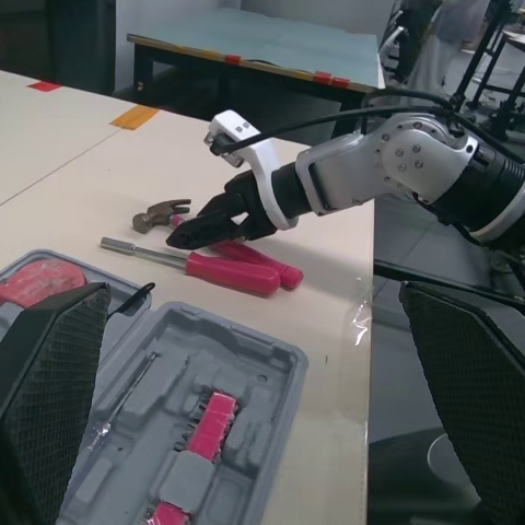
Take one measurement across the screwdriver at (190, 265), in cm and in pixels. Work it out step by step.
Physical size ~ 15.4 cm
Endpoints: (118, 252), (279, 283)
Size in the image = sqrt((279 - 118)**2 + (283 - 252)**2) = 164 px
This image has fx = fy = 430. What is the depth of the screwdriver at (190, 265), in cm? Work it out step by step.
Distance = focal length * physical size / size in the image = 430 * 15.4 / 164 = 40.4 cm
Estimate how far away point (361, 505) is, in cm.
25.1
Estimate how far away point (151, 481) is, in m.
0.230
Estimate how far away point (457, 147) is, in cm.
31.0
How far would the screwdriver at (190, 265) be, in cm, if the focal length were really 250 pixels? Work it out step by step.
Distance = focal length * physical size / size in the image = 250 * 15.4 / 164 = 23.5 cm
